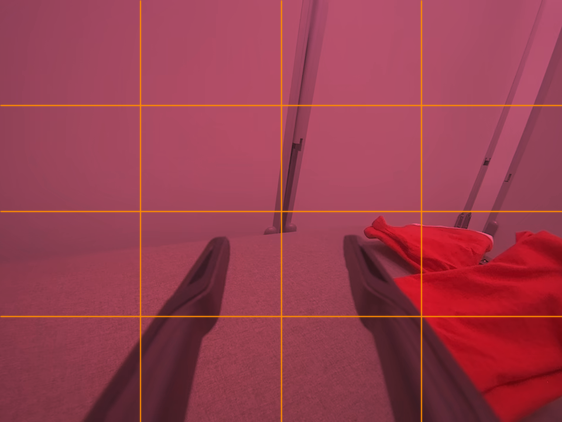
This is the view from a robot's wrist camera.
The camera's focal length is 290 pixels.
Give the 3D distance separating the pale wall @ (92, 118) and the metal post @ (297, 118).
468 millimetres
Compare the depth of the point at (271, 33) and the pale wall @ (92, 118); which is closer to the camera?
the pale wall @ (92, 118)
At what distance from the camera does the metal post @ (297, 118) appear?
785 millimetres
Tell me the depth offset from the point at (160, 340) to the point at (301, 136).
748 millimetres
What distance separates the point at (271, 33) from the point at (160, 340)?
753 millimetres
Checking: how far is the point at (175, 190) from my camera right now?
696 millimetres
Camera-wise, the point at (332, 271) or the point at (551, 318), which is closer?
the point at (551, 318)
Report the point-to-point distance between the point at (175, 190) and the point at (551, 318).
691 millimetres
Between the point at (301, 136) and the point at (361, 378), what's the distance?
670 millimetres
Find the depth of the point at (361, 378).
240 millimetres
